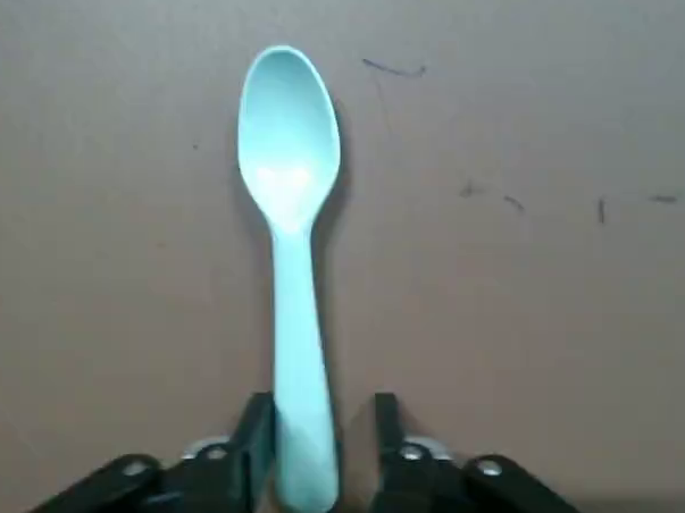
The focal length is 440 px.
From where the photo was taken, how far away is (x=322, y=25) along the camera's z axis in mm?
141

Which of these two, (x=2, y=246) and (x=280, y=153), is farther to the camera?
(x=2, y=246)

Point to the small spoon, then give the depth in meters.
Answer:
[289, 157], 0.138 meters

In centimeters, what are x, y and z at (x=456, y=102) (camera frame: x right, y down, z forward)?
(3.6, -4.9, 13.8)

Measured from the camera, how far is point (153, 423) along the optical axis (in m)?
0.16

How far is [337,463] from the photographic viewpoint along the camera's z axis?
153 millimetres

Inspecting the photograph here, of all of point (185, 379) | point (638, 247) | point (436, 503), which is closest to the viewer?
point (436, 503)

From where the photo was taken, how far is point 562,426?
14.2 cm

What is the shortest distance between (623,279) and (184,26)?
0.16 metres

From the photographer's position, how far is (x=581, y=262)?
0.451 ft

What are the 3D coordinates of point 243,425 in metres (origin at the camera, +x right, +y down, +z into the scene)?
(-0.028, 0.049, 0.126)

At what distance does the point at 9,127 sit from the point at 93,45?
4.2cm

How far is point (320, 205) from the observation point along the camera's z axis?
5.46 inches

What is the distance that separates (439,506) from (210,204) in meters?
0.11

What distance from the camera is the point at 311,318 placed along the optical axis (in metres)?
0.14

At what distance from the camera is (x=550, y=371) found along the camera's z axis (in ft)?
0.46

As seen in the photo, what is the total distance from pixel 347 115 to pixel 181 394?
113 mm
